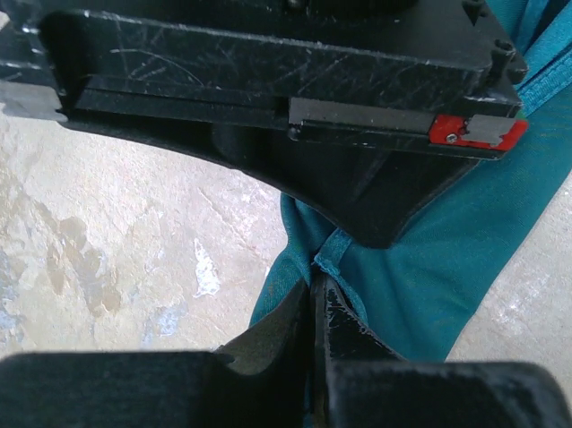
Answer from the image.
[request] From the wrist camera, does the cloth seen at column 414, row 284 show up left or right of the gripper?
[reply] The cloth? right.
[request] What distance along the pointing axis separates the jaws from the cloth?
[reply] 0.4 inches in the pointing direction.
